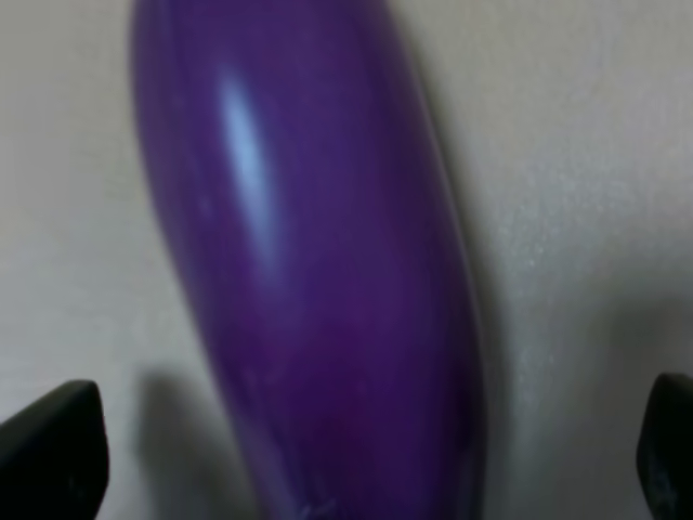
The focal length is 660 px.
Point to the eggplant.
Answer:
[314, 271]

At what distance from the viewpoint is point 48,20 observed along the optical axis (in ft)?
0.40

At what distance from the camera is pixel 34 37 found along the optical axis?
0.12 m

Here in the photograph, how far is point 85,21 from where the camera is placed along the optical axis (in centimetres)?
12.3
